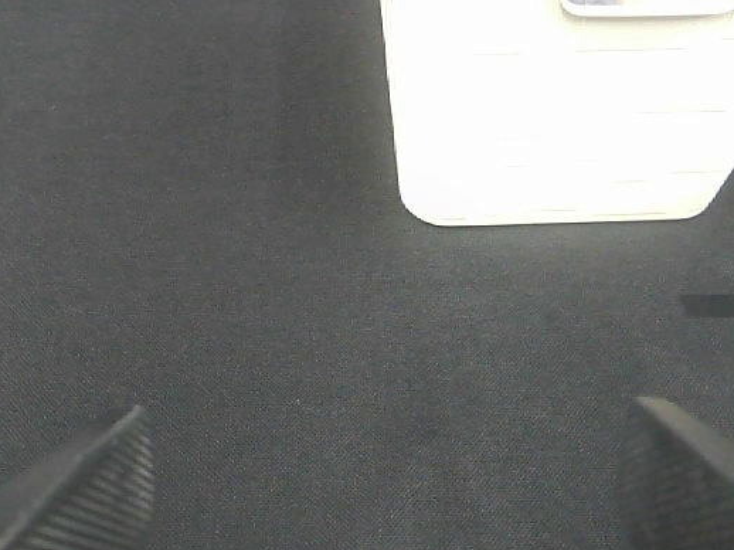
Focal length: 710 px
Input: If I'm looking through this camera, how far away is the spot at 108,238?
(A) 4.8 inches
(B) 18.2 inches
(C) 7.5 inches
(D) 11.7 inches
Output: B
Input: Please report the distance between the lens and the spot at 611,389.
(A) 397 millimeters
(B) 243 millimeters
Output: A
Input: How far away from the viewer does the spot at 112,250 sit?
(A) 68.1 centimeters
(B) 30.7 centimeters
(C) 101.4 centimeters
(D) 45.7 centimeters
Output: D
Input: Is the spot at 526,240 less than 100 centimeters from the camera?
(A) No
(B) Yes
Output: B
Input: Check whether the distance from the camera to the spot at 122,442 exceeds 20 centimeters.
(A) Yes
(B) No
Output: B
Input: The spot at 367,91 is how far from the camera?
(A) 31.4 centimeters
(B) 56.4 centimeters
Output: B
